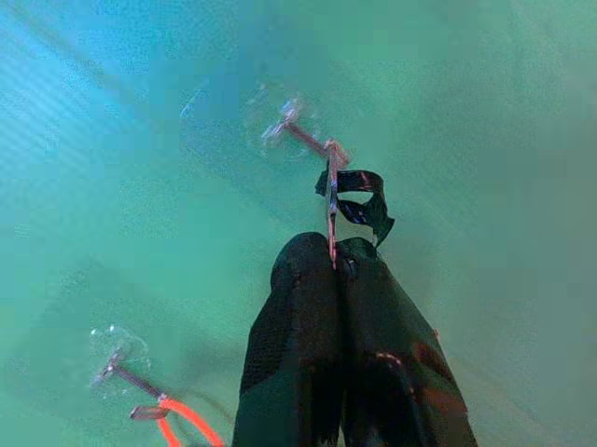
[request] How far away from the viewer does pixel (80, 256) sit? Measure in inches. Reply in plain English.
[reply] 4.8 inches or so.
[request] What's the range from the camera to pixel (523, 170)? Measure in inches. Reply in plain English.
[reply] Close to 5.5 inches.
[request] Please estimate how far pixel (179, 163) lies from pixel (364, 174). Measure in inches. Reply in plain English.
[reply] They're about 2.3 inches apart.
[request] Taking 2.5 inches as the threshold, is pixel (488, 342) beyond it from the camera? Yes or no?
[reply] Yes
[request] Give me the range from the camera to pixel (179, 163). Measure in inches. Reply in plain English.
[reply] I'd say 4.8 inches.
